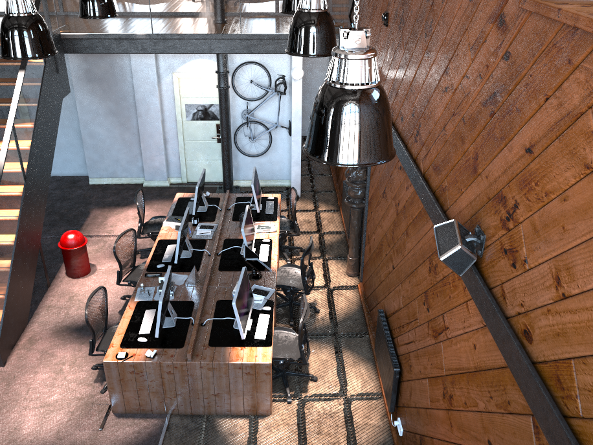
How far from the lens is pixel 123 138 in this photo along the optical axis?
36.9ft

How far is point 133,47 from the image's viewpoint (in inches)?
358

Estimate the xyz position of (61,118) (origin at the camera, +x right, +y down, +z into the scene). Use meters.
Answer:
(-4.69, -2.08, 11.38)

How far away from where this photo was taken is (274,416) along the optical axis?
20.6 ft

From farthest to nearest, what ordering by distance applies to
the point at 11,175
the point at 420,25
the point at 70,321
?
the point at 70,321 > the point at 11,175 > the point at 420,25

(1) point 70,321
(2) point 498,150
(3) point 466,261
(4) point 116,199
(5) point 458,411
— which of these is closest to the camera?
(2) point 498,150

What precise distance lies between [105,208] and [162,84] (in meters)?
2.56

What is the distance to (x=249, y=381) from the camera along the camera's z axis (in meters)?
6.07

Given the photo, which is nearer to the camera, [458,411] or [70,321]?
[458,411]

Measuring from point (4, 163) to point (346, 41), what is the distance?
581 cm

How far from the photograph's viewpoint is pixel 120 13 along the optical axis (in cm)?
874

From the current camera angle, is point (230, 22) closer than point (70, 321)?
No

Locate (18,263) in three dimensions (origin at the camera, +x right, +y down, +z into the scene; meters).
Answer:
(-3.56, 0.53, 7.35)

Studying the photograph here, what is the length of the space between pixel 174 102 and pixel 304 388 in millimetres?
6490

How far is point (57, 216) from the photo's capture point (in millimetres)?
10349

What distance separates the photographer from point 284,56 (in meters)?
10.5

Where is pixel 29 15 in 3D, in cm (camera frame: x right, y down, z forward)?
(-216, -167, 461)

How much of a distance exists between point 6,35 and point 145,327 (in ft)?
10.8

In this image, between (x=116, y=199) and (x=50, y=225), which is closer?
(x=50, y=225)

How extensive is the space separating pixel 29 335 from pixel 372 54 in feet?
21.7

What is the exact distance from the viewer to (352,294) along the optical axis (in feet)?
27.3

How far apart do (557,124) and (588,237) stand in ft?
1.82

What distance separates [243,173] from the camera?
37.8 ft
